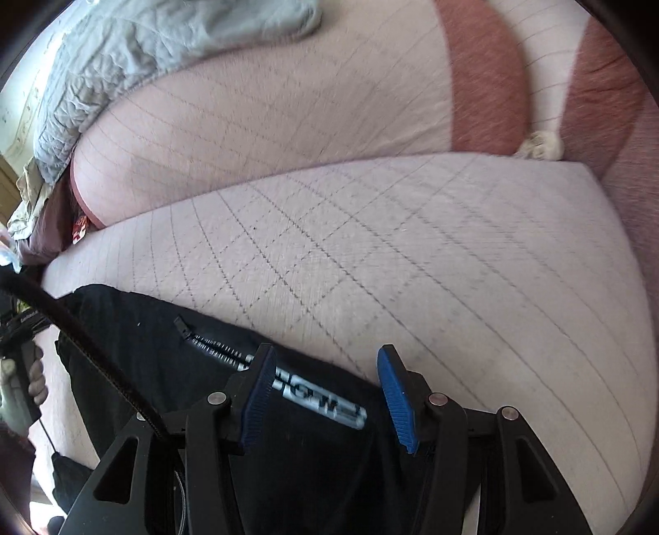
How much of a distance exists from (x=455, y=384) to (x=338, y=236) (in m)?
0.147

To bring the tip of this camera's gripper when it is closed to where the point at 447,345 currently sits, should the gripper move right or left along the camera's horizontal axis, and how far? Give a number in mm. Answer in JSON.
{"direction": "right", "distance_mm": 77}

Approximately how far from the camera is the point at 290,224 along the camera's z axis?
9.22 inches

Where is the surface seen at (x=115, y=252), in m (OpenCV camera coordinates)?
(-0.364, -0.054, 0.323)

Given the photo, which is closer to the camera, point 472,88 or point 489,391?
point 489,391

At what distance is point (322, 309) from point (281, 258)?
0.063 meters

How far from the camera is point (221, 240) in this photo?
9.86 inches

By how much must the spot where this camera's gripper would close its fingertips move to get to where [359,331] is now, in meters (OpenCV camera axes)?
(0.022, -0.004, 0.039)

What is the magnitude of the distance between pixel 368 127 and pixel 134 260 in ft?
1.172

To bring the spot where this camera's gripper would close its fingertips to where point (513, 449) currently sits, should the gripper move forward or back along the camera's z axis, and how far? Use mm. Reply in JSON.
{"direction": "back", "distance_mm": 84}

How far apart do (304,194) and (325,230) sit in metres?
0.060

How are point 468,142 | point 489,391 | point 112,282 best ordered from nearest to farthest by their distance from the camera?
point 489,391 → point 468,142 → point 112,282

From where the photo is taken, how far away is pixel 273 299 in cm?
19.8

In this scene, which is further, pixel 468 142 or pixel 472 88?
pixel 468 142

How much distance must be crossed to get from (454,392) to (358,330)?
0.077 meters

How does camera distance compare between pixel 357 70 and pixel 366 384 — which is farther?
pixel 357 70

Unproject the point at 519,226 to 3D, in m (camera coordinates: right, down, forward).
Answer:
(0.170, -0.050, 0.170)

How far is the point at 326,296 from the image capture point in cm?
18.7

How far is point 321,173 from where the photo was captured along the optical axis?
0.860ft

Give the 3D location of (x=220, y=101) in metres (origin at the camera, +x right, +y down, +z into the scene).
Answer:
(-0.112, -0.192, 0.199)

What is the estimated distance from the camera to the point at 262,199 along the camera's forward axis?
0.865 ft

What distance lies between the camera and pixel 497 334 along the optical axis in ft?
0.456

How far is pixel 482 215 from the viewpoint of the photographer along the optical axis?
0.607ft

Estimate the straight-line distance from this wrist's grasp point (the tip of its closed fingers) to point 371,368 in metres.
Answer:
0.042

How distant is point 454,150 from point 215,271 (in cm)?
28.9

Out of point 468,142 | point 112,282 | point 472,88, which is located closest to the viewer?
point 472,88

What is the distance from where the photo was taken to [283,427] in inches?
5.08
